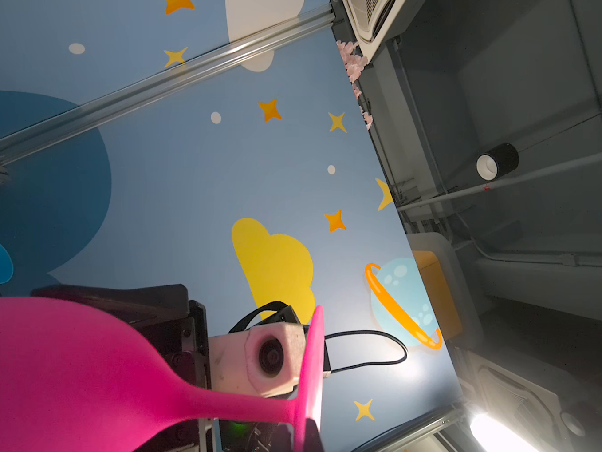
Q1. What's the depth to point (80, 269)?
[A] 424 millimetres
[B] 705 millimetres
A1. [B]

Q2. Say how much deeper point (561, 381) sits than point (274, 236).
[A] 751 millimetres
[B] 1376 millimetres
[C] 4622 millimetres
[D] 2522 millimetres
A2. [B]

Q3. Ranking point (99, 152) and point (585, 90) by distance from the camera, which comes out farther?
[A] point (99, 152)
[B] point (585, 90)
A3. [B]

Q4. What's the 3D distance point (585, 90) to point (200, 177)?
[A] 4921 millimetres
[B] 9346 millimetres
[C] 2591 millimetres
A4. [C]

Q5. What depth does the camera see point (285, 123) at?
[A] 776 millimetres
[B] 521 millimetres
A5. [A]

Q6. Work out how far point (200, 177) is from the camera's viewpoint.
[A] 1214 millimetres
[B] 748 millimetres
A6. [B]

